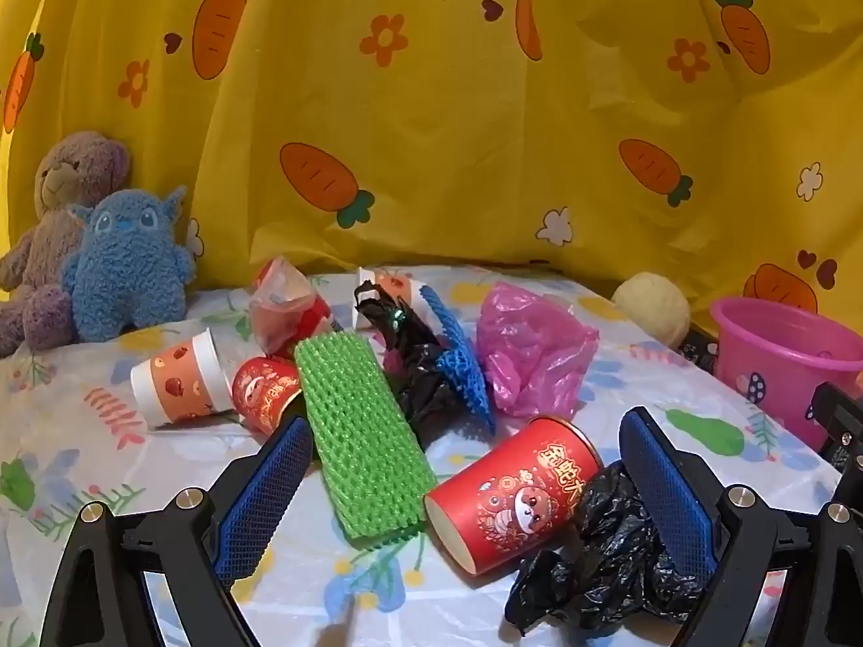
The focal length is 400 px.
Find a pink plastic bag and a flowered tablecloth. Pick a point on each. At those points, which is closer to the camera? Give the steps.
Pink plastic bag: pixel (530, 350), depth ≈ 29.9 cm
Flowered tablecloth: pixel (406, 644), depth ≈ 14.0 cm
Compare the depths: 14.0 < 29.9
Closer to the camera: flowered tablecloth
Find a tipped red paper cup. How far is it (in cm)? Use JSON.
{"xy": [514, 500], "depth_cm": 17.7}
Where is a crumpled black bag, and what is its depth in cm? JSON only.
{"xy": [602, 566], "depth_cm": 14.4}
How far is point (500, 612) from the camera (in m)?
0.161
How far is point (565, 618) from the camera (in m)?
0.142
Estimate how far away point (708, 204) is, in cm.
65.5
